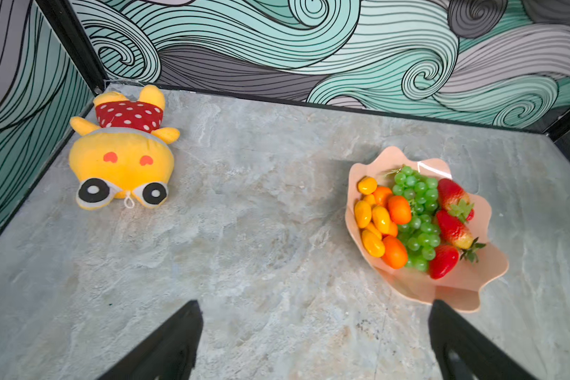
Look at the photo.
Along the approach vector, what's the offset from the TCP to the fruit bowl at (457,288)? approximately 0.164 meters
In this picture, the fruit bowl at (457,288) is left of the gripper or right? right
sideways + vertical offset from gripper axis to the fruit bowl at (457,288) right by 0.199 meters, down by 0.195 meters
